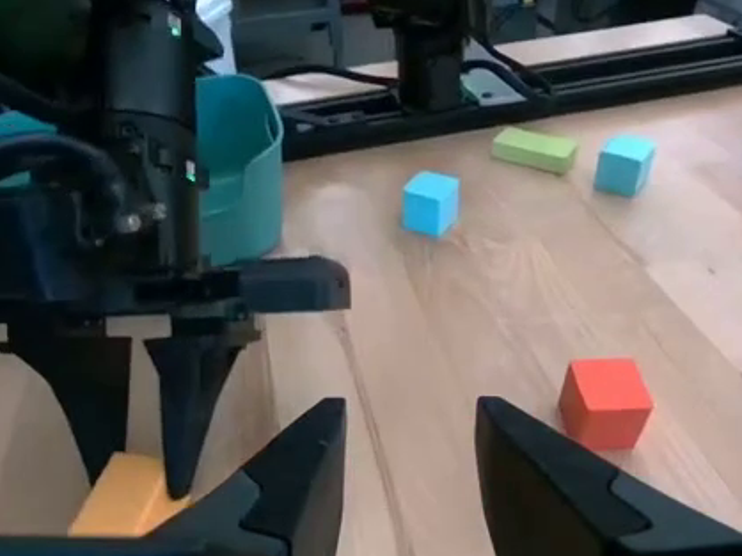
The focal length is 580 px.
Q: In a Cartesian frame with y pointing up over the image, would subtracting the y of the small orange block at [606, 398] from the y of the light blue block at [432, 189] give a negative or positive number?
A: positive
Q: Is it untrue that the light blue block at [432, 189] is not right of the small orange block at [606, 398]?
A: no
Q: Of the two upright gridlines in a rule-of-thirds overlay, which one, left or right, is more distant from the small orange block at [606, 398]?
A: left
